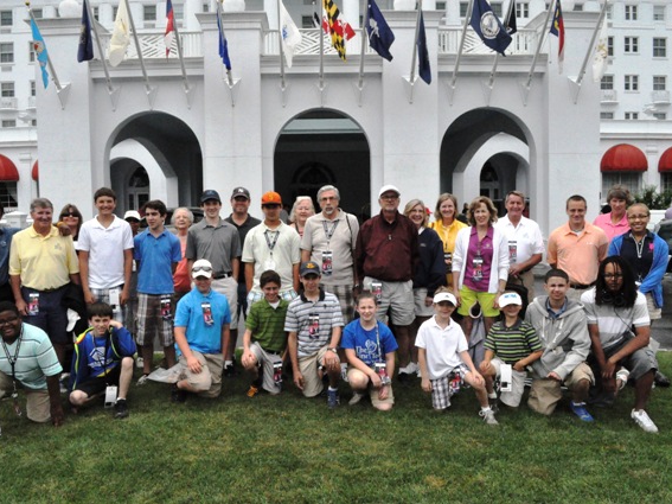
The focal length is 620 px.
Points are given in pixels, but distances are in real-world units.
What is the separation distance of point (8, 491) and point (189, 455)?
4.28 feet

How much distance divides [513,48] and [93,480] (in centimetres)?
1575

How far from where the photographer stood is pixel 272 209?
6746 mm

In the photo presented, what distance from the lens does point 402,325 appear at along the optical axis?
676 centimetres

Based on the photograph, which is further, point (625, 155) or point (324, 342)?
point (625, 155)

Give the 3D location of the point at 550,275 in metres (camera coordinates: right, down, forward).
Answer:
(1.99, 0.22, 5.78)

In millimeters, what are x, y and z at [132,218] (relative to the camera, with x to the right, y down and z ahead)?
(-2646, -430, 7949)

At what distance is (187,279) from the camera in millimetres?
7401

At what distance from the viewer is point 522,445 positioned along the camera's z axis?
5.15m

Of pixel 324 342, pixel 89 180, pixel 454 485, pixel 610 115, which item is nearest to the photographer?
pixel 454 485

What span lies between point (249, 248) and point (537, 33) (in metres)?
13.1

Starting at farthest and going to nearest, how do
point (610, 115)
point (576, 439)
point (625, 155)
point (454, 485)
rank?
point (610, 115)
point (625, 155)
point (576, 439)
point (454, 485)

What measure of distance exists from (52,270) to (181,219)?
5.70 feet

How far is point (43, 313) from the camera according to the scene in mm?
6252

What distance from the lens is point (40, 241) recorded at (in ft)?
20.4

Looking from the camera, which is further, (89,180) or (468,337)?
(89,180)

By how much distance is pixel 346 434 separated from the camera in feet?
17.7

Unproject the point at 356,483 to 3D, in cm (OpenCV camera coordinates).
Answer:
(15, 168, 449)

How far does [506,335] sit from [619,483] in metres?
1.72

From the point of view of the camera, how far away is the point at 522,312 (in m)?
6.93

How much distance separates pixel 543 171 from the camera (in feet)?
55.7

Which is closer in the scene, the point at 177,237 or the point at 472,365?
the point at 472,365

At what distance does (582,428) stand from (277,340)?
302cm
